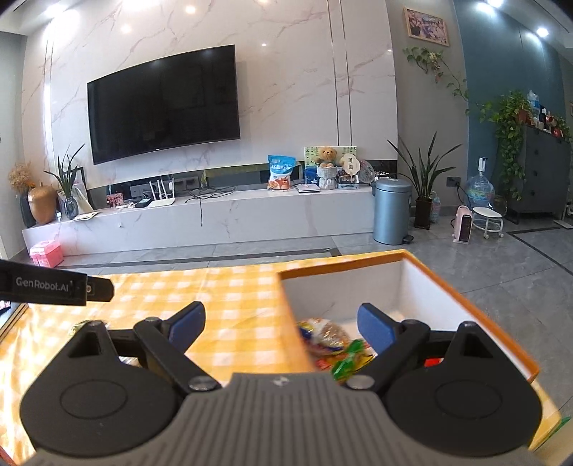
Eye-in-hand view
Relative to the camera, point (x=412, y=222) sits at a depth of 1.909 meters.
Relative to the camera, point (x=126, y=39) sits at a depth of 1.352 meters.
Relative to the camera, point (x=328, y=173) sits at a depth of 1.756 meters.
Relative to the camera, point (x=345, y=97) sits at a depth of 1.678 meters.
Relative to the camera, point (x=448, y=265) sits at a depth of 1.310 meters.
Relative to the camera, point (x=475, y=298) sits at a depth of 1.014 meters.
